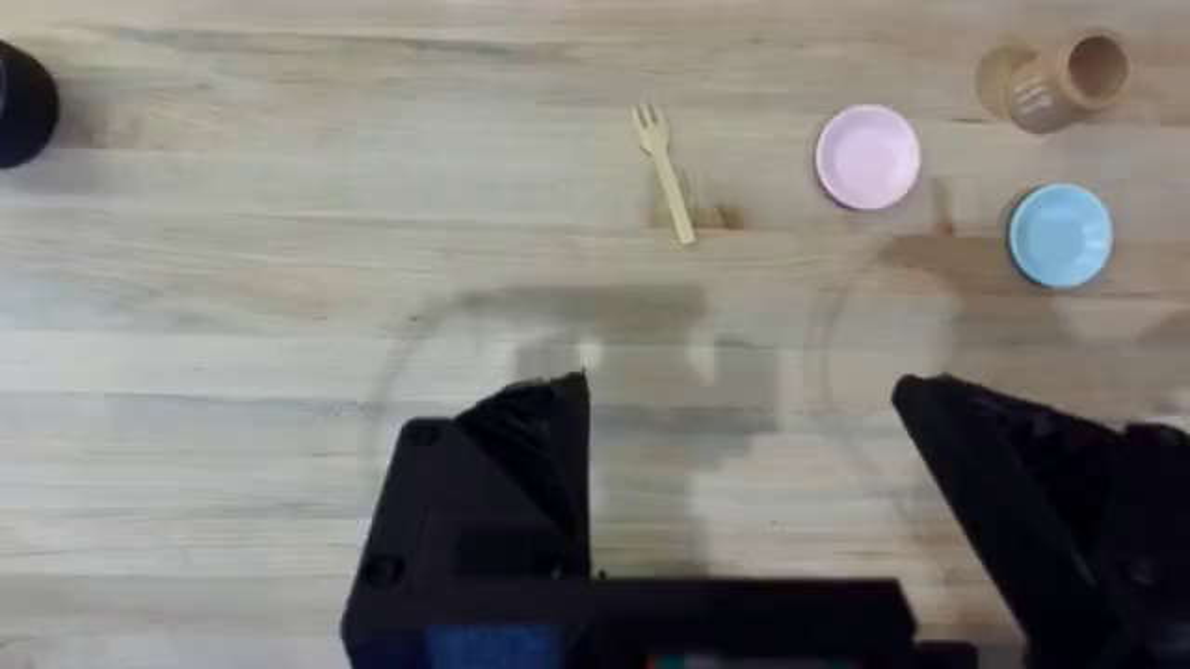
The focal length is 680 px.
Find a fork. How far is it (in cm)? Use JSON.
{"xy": [651, 119], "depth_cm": 51.5}
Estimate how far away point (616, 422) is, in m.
0.52
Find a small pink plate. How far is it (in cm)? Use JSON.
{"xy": [869, 147], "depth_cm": 51.7}
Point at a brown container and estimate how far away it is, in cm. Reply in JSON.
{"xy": [1068, 84], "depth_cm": 46.7}
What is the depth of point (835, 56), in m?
0.52
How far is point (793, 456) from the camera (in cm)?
52.3
